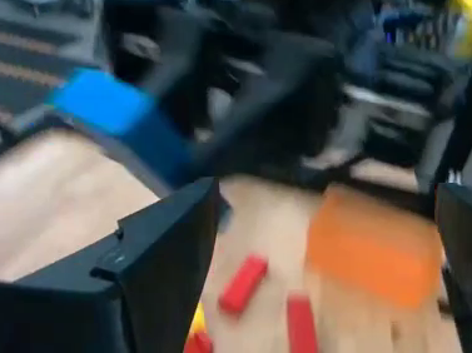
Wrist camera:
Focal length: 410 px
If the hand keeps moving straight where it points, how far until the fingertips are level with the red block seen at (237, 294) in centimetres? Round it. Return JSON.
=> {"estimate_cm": 30}
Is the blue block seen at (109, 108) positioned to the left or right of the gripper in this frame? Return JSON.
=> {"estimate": "left"}
